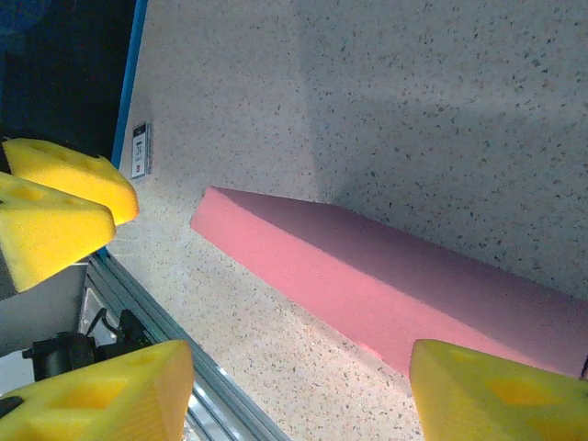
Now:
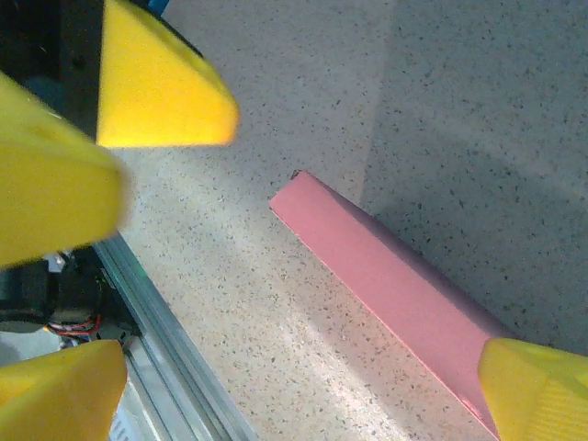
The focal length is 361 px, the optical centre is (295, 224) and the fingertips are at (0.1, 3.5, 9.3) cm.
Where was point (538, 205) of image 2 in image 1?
[478, 129]
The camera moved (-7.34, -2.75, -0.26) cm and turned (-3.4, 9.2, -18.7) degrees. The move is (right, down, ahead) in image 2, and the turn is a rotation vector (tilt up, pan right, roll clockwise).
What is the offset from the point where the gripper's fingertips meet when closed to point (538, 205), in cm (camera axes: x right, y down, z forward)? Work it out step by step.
In image 1: (478, 129)
Lens distortion: small
Without the rotation = (478, 129) rotated by (3.4, -9.2, 18.7) degrees = (435, 165)
Parallax in x = 435 − 538 = -103 px
Pixels from centre = 435 − 295 = 140 px
Depth = (focal length × move right − pixels from centre × move ahead) ÷ parallax = (361 × (-7.34) − 140 × (-0.26)) ÷ (-103) = (-2649.74 − (-36.4)) ÷ (-103) = -2613.34 ÷ (-103) = 25.4 cm
Right of the camera ≈ 17.4 cm
Down from the camera ≈ -1.3 cm
From the fingertips = (right, down, depth) − fingertips = (17.4, -1.3, 25.4) − (0.1, 3.5, 9.3) = (17.3, -4.8, 16.1) cm
Between the fingers? no
